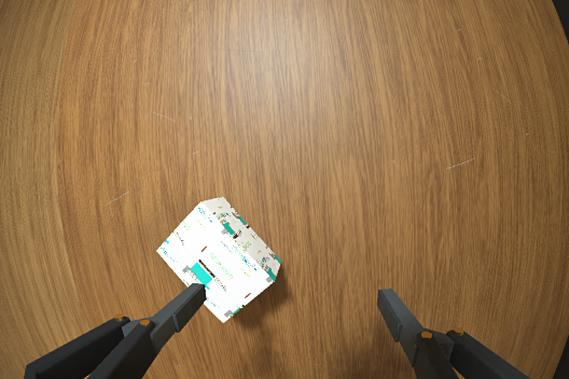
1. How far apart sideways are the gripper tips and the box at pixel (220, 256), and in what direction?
Looks like 2.3 in to the left.
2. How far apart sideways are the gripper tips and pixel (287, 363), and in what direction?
Looks like 0.6 in to the left.
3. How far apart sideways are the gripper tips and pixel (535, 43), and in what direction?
Looks like 12.5 in to the right.
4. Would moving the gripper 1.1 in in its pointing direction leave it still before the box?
Yes
